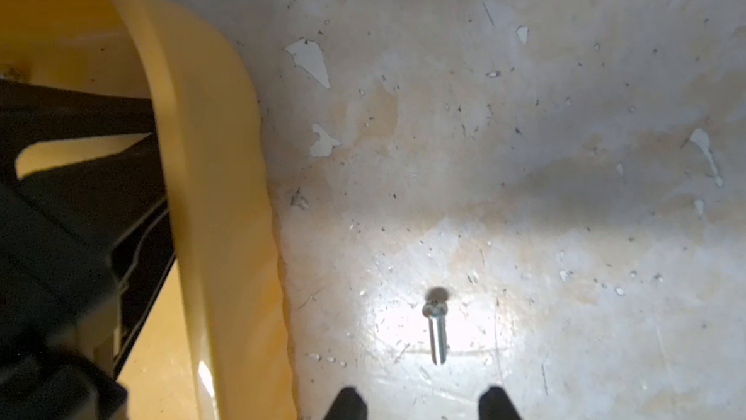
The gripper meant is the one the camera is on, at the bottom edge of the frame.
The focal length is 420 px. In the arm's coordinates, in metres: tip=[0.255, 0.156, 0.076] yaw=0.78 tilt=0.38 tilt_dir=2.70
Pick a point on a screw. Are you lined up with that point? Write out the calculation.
Screw: pixel (435, 311)
Where the gripper would land: (423, 294)
Offset right in the picture ≈ 0.005 m
Offset up in the picture ≈ -0.005 m
Picture right, in the arm's axes = (cos(yaw), sin(yaw)) = (cos(0.78), sin(0.78)) = (0.711, 0.703)
Picture up, in the arm's axes = (-sin(yaw), cos(yaw)) = (-0.703, 0.711)
Move = offset right * picture right + offset up * picture up = 0.005 * (0.711, 0.703) + (-0.005) * (-0.703, 0.711) = (0.007, 0.000) m
Target = tip + move = (0.255, 0.156) + (0.007, 0.000) = (0.262, 0.156) m
Distance to move = sqrt(0.007^2 + 0.000^2) = 0.007 m
Lined up (within 0.02 m)? 0.007 < 0.02, so yes
